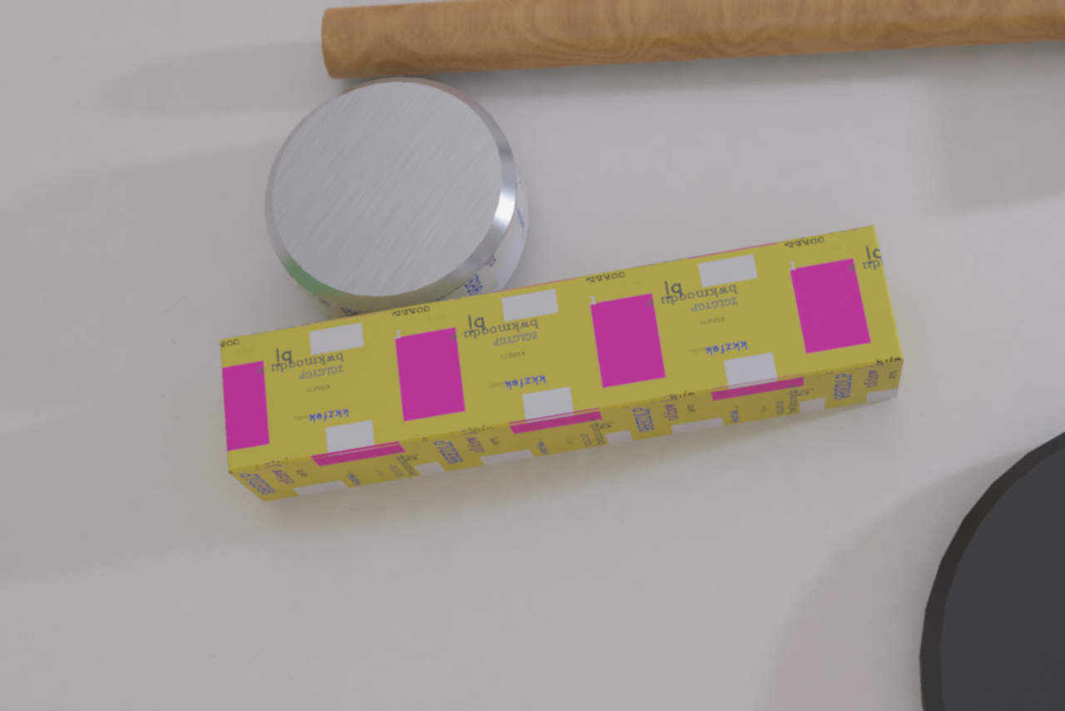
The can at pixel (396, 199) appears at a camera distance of 54.1 centimetres.
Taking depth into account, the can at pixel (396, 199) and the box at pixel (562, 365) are 8.2 centimetres apart.
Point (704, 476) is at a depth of 53.1 centimetres.
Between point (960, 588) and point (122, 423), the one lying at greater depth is point (122, 423).
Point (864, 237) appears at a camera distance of 50.9 centimetres.
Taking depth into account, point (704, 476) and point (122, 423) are 19.9 centimetres apart.
